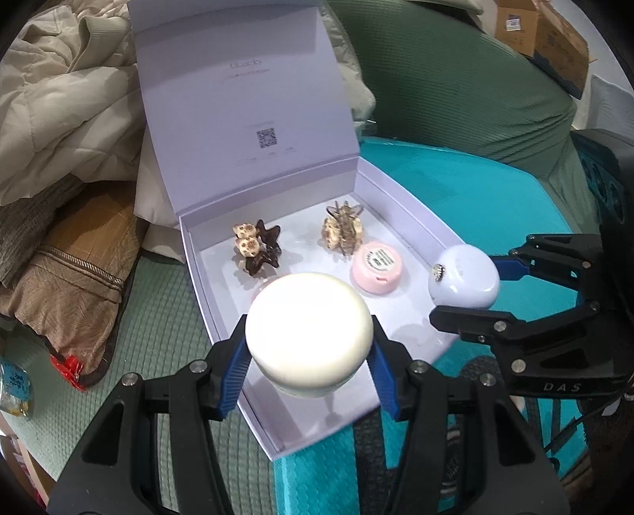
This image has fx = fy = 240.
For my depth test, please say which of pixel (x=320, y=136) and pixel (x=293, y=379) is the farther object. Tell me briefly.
Of pixel (x=320, y=136) and pixel (x=293, y=379), the one with the larger depth is pixel (x=320, y=136).
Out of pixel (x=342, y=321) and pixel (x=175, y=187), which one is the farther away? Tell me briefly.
Seen from the camera, of pixel (x=342, y=321) and pixel (x=175, y=187) the further one is pixel (x=175, y=187).
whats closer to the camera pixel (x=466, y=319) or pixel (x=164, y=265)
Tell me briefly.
The nearer to the camera, of pixel (x=466, y=319) and pixel (x=164, y=265), is pixel (x=466, y=319).
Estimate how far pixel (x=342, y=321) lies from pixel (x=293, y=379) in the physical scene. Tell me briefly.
As the crow flies, pixel (x=293, y=379) to pixel (x=342, y=321) is 2.9 centimetres.
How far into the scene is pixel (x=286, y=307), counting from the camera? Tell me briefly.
The range from the camera to pixel (x=286, y=307) is 9.5 centimetres.
